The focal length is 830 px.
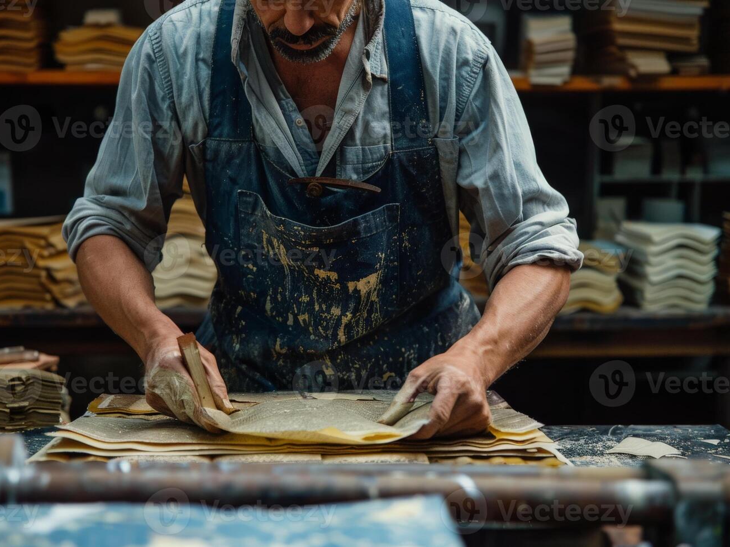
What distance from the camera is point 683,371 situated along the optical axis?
16.8 ft

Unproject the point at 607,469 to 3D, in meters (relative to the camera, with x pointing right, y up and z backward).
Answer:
(0.32, -0.26, -1.09)

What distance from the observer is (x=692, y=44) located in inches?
164

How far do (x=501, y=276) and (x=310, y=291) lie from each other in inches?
20.1

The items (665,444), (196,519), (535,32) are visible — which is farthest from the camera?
(535,32)

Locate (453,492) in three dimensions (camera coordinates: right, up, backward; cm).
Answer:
(11, -27, -103)

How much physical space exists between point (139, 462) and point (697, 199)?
3754mm

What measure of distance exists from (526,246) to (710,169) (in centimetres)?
273

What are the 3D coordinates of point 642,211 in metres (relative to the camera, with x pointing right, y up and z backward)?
(1.57, 0.35, -4.73)

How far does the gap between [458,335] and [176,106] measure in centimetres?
101

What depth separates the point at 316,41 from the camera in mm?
2032

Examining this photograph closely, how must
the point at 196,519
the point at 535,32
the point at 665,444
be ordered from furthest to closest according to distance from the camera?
the point at 535,32 → the point at 665,444 → the point at 196,519

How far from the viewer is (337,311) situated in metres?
2.24

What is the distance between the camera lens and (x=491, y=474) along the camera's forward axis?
1069 millimetres

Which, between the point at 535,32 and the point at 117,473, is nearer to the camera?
the point at 117,473

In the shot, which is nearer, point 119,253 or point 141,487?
point 141,487

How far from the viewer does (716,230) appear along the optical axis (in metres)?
4.19

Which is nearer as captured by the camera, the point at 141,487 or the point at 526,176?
the point at 141,487

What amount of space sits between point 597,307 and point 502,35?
1.60 meters

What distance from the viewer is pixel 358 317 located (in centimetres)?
225

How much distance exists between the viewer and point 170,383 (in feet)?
5.83

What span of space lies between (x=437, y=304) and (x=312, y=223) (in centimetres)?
45

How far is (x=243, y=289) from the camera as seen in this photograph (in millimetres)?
2306
